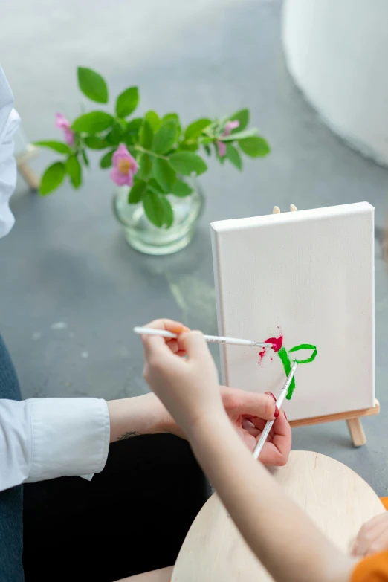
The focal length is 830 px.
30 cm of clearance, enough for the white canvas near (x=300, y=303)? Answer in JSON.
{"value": true}
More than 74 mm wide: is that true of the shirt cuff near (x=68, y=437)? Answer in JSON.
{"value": true}
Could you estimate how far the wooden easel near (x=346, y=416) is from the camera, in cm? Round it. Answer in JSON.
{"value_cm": 96}
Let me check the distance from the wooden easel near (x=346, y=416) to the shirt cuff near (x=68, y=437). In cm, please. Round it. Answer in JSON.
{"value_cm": 32}
